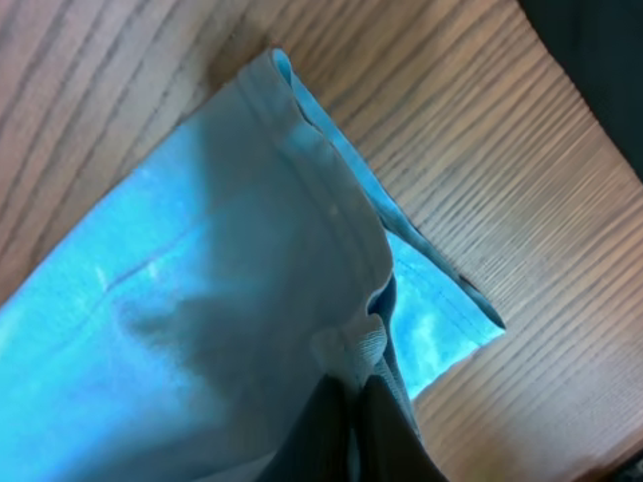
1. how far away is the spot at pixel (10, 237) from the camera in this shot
The camera is 193 mm from the spot at pixel (10, 237).
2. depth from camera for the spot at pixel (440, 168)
200 mm.
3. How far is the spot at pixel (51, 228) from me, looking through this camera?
About 193 mm.
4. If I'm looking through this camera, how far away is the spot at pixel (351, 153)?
Roughly 190 mm from the viewpoint.
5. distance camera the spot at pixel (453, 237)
Looks like 217 mm.
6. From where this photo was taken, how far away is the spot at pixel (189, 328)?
Its depth is about 212 mm.
